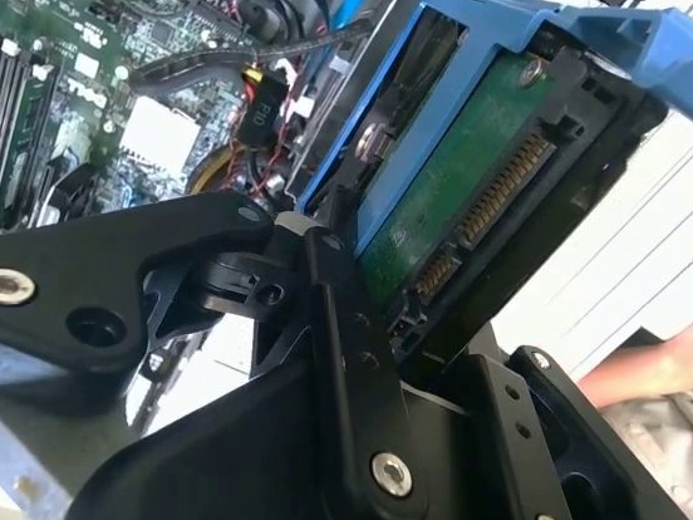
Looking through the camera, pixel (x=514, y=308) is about 45.0 centimetres away.
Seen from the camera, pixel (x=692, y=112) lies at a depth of 7.6 centimetres.
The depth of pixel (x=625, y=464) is 9.6 centimetres.
